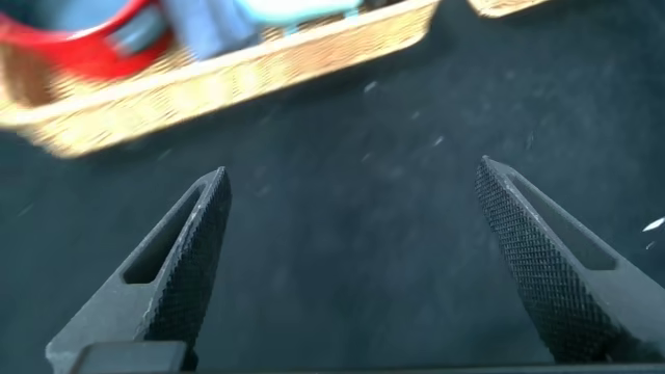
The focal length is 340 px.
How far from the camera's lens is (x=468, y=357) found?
0.283m

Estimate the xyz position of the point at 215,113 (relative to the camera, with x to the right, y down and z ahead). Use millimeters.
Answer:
(-111, -72, 336)

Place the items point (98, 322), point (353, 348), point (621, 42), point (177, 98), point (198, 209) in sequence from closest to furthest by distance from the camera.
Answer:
point (98, 322), point (198, 209), point (353, 348), point (177, 98), point (621, 42)

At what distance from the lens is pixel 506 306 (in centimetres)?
30.0

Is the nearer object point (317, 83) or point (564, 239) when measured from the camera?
point (564, 239)

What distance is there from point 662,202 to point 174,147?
0.490 m

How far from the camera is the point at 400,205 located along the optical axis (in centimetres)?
32.2

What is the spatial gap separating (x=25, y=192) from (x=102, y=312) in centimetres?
31.8

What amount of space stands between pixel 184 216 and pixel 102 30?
25.5cm

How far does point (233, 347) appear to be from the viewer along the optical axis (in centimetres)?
27.3

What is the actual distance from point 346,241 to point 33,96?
301mm

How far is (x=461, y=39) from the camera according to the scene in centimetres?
37.6

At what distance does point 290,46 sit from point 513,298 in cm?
30.1

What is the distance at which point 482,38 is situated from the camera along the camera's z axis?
37.8 centimetres

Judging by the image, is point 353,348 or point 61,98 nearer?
point 353,348

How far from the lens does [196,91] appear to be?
0.997 ft

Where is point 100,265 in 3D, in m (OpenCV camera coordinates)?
(-0.193, 0.068, 0.284)

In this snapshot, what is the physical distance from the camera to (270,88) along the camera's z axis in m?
0.342

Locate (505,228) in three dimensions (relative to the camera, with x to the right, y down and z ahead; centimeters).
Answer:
(5.4, 1.3, 10.1)

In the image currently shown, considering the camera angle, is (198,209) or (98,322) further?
(198,209)

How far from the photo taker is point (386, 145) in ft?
1.108

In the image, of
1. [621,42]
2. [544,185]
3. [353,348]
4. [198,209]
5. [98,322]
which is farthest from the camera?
[621,42]

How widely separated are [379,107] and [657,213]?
0.297 meters
